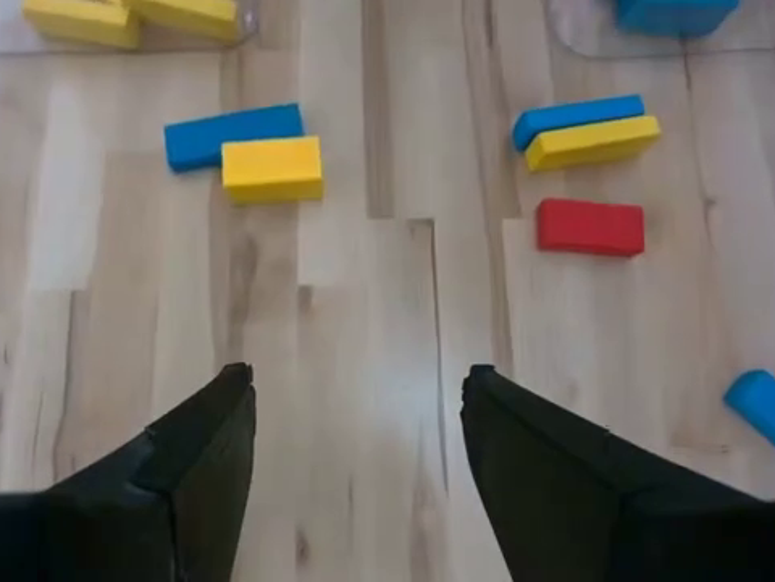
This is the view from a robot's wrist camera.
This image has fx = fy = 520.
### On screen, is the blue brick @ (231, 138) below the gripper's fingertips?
No.

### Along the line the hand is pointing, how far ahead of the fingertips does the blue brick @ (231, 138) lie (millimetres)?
About 258 mm.

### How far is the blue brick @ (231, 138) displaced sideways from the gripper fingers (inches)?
It's 2.5 in to the left.

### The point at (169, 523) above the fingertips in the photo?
No.

